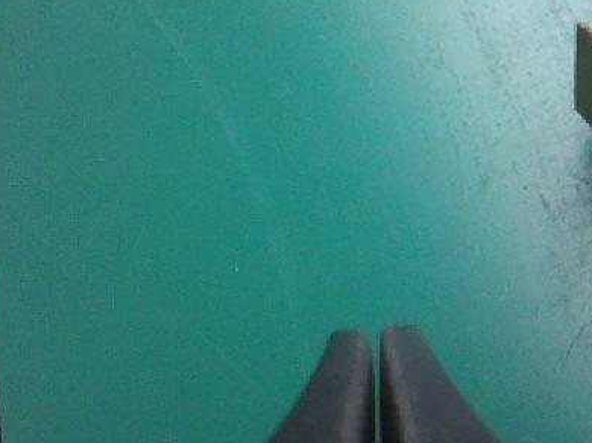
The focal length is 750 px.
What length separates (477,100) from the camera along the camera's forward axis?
0.396 meters

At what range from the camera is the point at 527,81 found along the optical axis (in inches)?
15.24

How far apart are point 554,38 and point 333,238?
0.161 m

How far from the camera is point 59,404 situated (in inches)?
18.16

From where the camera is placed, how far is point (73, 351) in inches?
18.34

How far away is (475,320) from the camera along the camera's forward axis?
37.0 cm

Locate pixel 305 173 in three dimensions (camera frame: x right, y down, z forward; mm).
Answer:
(6, -27, 428)

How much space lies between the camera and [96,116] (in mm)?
500

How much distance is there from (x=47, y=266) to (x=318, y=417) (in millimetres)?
428

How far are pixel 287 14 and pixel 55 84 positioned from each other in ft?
0.560

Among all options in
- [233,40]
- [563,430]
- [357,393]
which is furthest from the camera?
[233,40]

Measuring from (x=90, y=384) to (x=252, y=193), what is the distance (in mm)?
145

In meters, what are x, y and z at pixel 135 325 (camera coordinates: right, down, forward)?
(-0.092, 0.060, 0.452)

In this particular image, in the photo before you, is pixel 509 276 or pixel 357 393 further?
pixel 509 276

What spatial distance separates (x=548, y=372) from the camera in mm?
351

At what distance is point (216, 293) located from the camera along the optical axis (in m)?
0.435

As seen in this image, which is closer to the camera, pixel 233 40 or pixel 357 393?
pixel 357 393

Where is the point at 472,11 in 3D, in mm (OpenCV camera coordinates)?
(99, -118, 409)

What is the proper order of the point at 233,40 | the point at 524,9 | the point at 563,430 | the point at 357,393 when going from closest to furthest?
the point at 357,393
the point at 563,430
the point at 524,9
the point at 233,40

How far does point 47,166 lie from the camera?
0.507 meters

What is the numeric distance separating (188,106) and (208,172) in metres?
0.047

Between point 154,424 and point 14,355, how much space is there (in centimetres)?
10.9

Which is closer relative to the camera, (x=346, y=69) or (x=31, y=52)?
(x=346, y=69)
